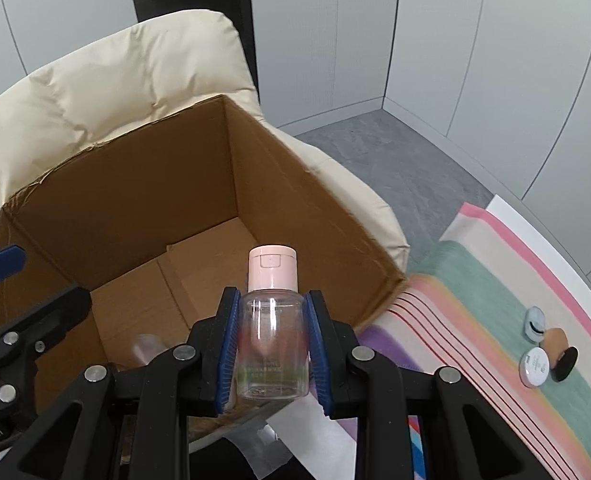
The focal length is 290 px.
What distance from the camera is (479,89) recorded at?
0.920 meters

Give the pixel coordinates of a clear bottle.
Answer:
[272, 351]

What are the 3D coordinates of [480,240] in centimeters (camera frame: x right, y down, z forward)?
(30.1, 0.5, 40.8)

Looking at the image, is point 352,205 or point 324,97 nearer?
point 352,205

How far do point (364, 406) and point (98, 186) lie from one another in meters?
0.332

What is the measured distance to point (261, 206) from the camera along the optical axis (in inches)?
14.31

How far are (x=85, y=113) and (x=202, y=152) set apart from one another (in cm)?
25.0

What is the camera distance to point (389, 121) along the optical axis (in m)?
1.406

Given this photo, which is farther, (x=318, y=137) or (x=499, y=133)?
(x=318, y=137)

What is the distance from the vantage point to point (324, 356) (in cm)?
8.0

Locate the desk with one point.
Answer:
(534,241)

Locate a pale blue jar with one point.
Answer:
(535,323)

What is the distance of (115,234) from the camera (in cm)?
33.4

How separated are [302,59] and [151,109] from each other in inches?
31.55

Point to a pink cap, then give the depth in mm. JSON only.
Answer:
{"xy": [272, 267], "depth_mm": 114}

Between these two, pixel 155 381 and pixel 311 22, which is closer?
pixel 155 381

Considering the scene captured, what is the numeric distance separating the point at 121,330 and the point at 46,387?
0.179 meters

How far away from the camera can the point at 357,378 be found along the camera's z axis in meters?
0.073

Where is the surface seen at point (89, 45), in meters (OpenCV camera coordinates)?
(-0.342, -0.327, 0.320)

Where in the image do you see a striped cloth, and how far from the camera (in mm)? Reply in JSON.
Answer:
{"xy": [481, 293], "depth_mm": 356}

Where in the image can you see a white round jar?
(534, 367)

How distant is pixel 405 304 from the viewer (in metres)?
0.352

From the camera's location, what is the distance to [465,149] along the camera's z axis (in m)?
1.149
